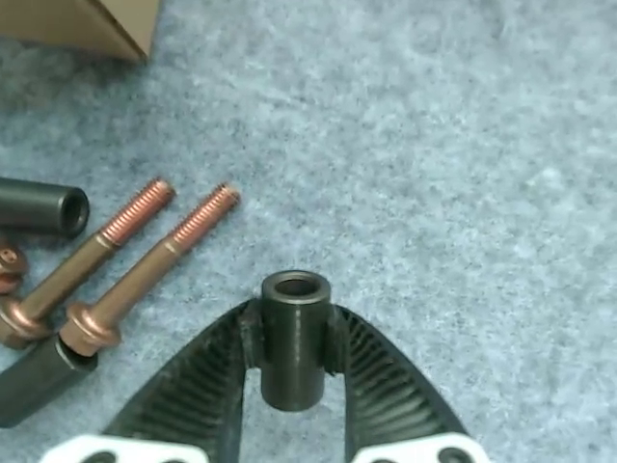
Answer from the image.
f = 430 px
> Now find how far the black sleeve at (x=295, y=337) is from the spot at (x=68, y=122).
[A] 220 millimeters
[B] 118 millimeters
B
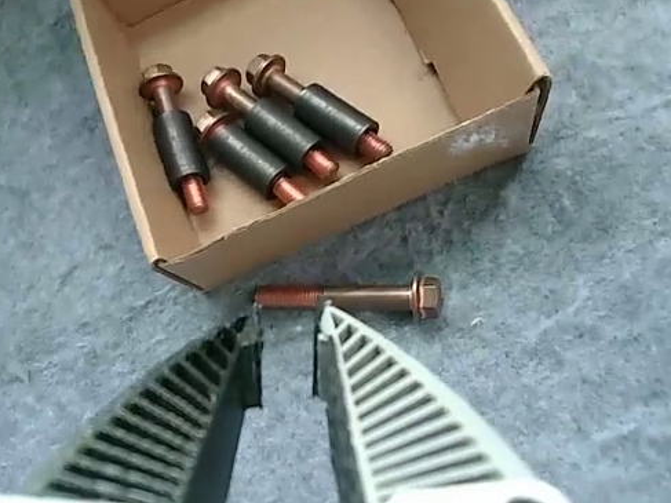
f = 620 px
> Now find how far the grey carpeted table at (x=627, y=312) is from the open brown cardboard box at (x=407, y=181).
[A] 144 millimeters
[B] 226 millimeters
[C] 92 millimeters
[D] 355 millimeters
C
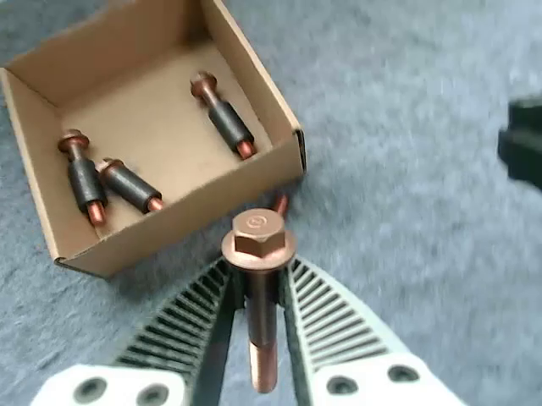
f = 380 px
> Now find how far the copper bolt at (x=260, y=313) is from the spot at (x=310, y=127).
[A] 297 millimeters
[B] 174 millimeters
B
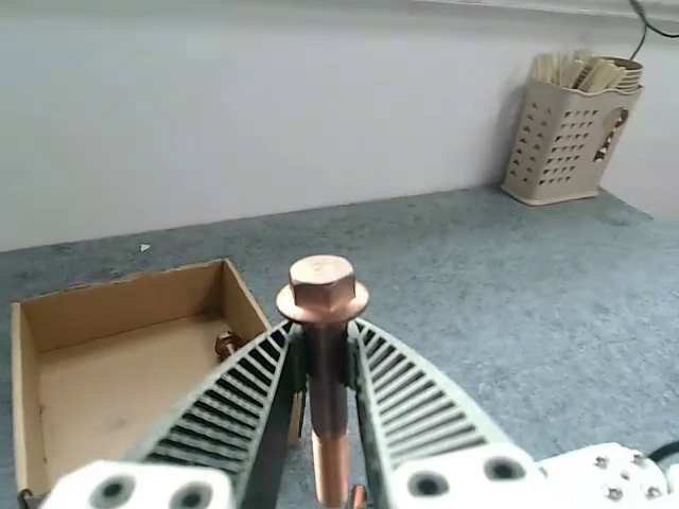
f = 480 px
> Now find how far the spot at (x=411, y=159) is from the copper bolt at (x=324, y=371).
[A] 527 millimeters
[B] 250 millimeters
A
